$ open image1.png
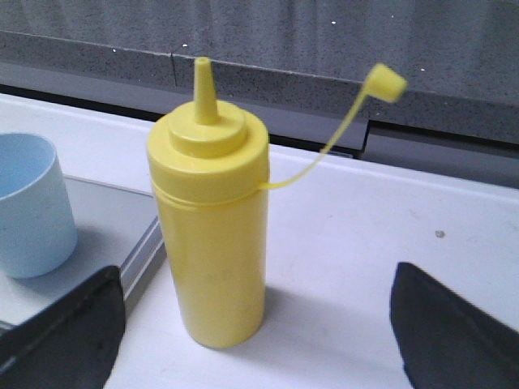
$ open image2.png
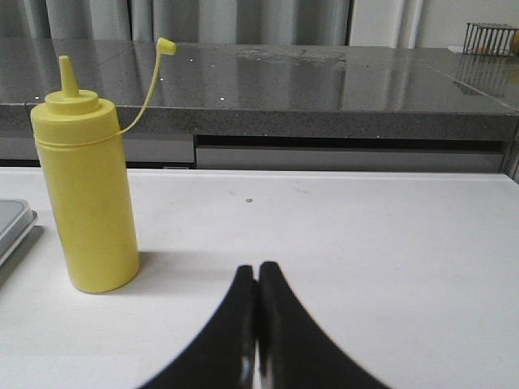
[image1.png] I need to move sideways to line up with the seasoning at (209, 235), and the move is 2.7 centimeters left.
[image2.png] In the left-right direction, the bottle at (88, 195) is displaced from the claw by 13.7 centimeters left.
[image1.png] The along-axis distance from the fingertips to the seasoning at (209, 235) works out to 7.7 centimeters.
